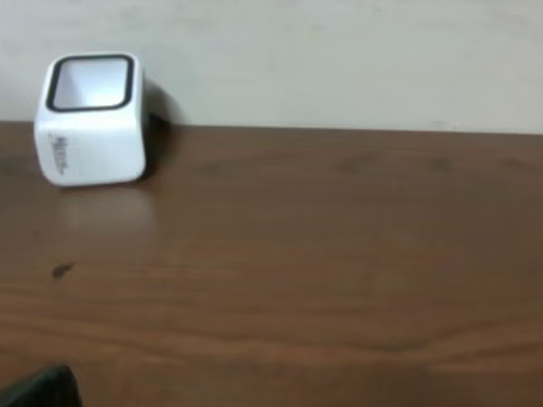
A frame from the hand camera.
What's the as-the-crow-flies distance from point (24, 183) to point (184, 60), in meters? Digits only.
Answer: 0.198
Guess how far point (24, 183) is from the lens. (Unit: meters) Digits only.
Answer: 0.535
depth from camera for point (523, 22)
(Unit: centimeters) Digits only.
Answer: 52.7
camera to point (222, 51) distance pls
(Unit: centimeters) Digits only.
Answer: 59.2
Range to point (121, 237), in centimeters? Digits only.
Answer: 44.7
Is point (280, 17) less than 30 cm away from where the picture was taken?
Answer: No.
